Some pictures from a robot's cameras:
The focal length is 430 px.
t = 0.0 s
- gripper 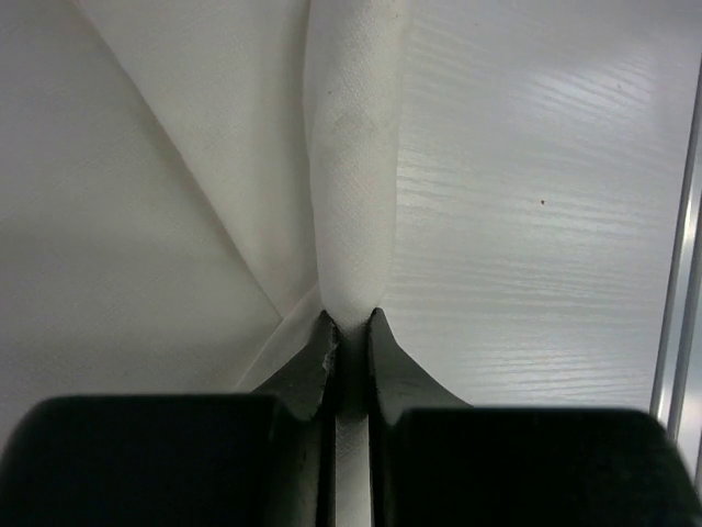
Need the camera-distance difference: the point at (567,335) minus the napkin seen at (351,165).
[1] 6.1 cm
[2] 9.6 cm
[1] 6.1 cm

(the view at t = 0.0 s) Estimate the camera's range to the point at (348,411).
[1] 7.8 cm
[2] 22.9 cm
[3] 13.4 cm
[3] 13.4 cm

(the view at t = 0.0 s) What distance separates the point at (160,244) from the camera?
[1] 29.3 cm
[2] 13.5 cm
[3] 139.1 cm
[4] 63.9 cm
[2] 13.5 cm

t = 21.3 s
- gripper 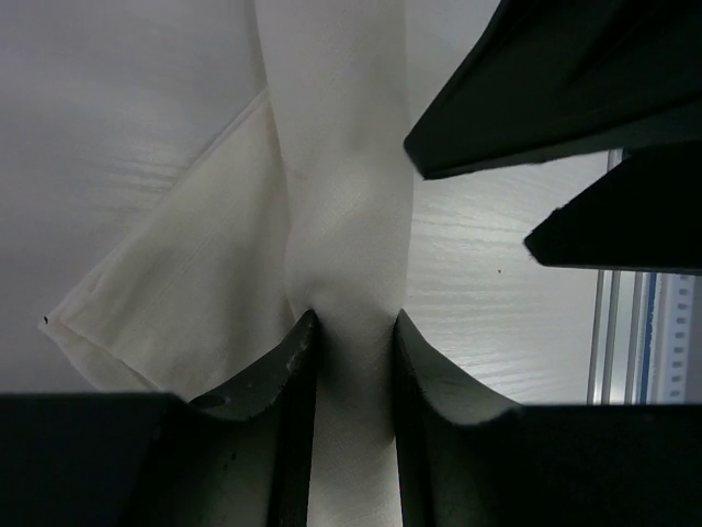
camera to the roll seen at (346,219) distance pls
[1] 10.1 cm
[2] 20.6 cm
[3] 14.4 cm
[3] 14.4 cm

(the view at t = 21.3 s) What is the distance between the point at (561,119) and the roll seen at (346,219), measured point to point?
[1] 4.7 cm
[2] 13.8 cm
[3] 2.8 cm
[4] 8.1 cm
[4] 8.1 cm

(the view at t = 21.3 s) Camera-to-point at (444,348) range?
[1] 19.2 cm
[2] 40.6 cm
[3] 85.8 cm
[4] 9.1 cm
[1] 19.2 cm

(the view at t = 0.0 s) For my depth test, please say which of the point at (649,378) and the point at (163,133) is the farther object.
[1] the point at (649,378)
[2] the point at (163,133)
[1] the point at (649,378)

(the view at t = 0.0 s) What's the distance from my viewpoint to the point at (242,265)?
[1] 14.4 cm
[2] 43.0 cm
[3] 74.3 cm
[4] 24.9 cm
[1] 14.4 cm

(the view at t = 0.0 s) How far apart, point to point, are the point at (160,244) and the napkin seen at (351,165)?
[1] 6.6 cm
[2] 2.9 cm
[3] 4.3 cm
[1] 6.6 cm

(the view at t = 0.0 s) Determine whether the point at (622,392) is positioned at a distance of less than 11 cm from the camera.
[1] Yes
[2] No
[2] No

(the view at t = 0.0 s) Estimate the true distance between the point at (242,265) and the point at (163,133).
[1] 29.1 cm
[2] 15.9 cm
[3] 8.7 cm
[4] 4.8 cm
[4] 4.8 cm

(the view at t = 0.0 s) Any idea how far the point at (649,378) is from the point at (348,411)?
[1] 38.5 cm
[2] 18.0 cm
[2] 18.0 cm

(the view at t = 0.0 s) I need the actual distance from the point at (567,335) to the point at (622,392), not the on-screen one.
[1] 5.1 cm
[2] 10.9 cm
[1] 5.1 cm

